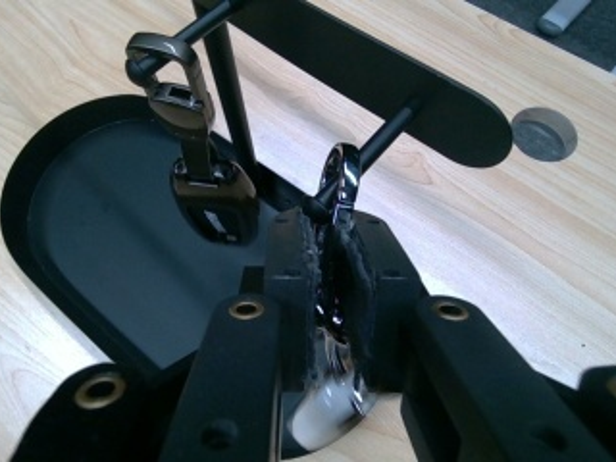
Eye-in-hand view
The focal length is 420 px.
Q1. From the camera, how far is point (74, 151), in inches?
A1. 12.6 in

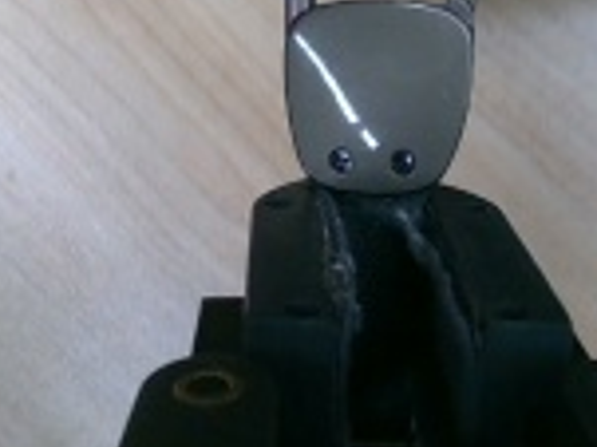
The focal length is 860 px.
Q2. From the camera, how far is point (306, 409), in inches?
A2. 3.1 in

